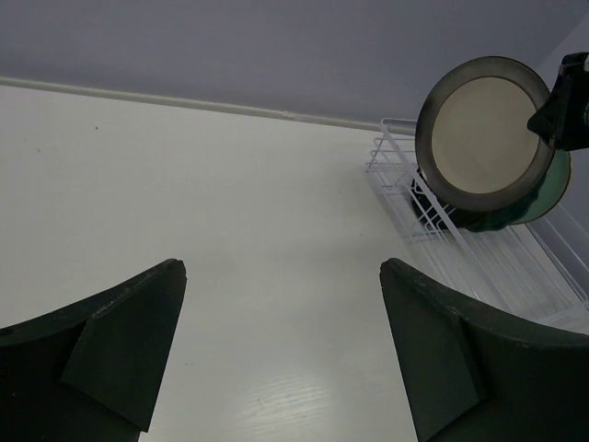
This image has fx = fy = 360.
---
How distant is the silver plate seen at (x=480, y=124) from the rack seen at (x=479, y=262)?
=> Close to 230 mm.
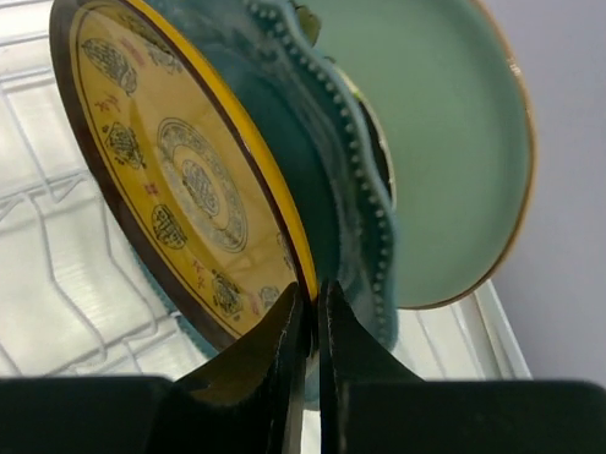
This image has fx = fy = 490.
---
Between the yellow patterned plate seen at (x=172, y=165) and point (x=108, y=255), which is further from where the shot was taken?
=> It's point (x=108, y=255).
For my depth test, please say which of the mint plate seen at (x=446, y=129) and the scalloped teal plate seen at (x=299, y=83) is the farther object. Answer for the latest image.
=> My answer is the mint plate.
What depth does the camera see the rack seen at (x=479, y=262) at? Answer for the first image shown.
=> The depth is 612 mm.
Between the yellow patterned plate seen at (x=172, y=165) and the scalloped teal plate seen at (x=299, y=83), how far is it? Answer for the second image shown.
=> approx 75 mm
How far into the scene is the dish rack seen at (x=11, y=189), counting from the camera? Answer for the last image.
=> Around 290 mm.
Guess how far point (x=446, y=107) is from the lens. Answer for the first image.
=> 571 mm or so.
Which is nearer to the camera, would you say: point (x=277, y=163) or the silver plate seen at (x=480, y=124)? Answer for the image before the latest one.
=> The silver plate seen at (x=480, y=124) is in front.
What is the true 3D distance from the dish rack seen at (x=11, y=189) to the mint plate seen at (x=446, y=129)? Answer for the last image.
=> I get 247 mm.
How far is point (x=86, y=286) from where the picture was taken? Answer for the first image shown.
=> Its depth is about 400 mm.
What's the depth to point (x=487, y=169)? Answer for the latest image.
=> Looks like 217 mm.
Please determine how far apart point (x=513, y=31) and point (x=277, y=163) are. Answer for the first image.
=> Approximately 581 mm.
